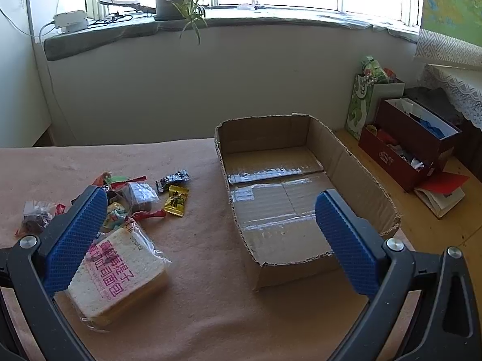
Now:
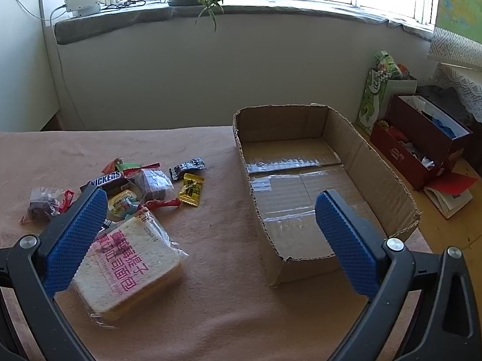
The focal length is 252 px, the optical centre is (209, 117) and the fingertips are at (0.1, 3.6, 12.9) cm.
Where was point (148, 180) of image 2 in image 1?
[134, 192]
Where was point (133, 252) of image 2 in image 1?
[120, 260]
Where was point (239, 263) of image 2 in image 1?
[222, 269]
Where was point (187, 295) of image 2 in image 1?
[173, 300]
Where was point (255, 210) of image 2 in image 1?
[234, 219]
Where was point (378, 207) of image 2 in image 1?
[361, 211]
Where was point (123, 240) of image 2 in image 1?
[111, 250]
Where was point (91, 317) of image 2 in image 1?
[83, 321]
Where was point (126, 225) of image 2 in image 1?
[114, 236]
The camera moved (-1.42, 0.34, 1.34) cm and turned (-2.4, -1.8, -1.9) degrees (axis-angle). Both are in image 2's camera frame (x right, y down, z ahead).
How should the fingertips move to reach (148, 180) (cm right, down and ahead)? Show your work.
Match in image 1: (134, 192)
Lens distortion: small
With the camera's turn undone = (134, 192) rotated by (2.4, 1.8, 1.9) degrees = (141, 178)
Parallax in x = 141 - 148 = -7 px, too small to triangulate
Depth: about 29.4 cm
Right of the camera: about -7.5 cm
Down from the camera: about 7.6 cm
From the fingertips = (right, down, depth) - fingertips = (-7.5, 7.6, 29.4) - (0.1, 3.6, 12.9) = (-7.6, 4.0, 16.5) cm
Would the fingertips close on that exact spot? no
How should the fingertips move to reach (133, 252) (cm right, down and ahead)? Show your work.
Match in image 1: (120, 260)
Lens distortion: too large to triangulate
Depth: about 19.8 cm
Right of the camera: about -6.9 cm
Down from the camera: about 12.4 cm
From the fingertips = (right, down, depth) - fingertips = (-6.9, 12.4, 19.8) - (0.1, 3.6, 12.9) = (-7.0, 8.8, 6.9) cm
Would the fingertips close on that exact spot? no
